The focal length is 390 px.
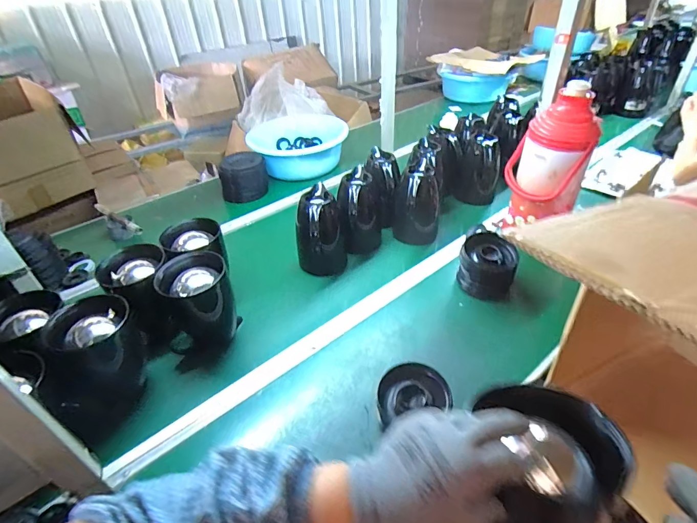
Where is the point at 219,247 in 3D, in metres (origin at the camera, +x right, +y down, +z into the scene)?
(-0.284, -0.030, 0.867)

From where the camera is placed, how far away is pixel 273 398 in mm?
736

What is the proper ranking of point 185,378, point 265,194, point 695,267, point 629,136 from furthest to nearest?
point 629,136 → point 265,194 → point 185,378 → point 695,267

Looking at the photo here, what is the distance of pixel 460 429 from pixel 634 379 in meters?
0.628

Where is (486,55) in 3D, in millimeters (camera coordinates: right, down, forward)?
(731, -1092, 2081)

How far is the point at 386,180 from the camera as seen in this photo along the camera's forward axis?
1.068 m

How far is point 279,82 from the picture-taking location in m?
2.107

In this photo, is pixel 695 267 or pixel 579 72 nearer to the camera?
pixel 695 267

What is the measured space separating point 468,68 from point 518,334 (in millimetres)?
1612

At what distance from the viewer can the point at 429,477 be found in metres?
0.276

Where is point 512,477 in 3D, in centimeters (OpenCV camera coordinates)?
(12.2, 16.2, 29.3)

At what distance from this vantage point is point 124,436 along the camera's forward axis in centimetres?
72.3

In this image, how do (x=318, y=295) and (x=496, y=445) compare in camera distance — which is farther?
(x=318, y=295)

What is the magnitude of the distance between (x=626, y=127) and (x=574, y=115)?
4.408 feet

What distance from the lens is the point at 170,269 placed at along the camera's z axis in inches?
30.69

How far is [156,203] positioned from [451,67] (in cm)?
155.8

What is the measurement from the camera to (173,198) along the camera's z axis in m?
1.352

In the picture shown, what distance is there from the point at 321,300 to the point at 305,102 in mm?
1492

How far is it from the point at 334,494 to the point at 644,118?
2255 mm

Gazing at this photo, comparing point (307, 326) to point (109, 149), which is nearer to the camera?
point (307, 326)

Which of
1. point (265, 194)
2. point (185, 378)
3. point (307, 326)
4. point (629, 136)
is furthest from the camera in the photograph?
point (629, 136)

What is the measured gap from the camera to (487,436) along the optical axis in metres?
0.292

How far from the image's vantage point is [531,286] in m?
0.875
